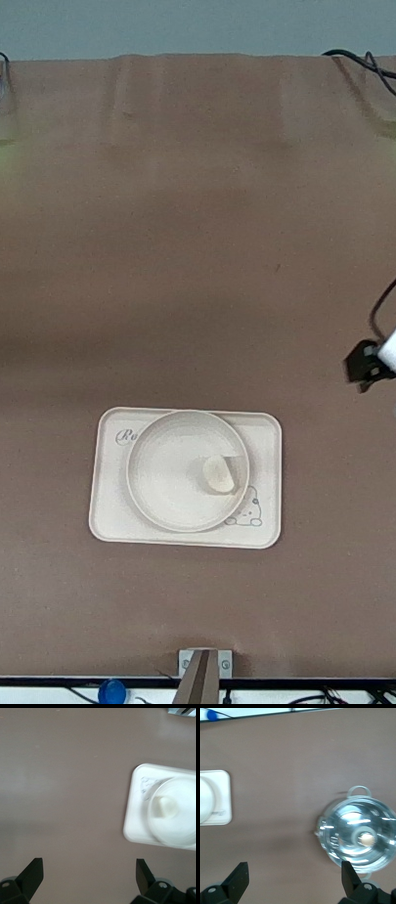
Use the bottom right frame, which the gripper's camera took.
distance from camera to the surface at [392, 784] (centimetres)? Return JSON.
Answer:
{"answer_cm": 59.2}
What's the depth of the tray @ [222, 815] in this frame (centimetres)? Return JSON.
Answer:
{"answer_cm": 65.3}
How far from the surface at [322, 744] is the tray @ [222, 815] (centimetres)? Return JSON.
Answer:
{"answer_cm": 48.9}
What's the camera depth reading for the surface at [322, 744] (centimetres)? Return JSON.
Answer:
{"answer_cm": 61.0}
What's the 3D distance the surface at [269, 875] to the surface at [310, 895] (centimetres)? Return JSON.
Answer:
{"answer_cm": 18.6}
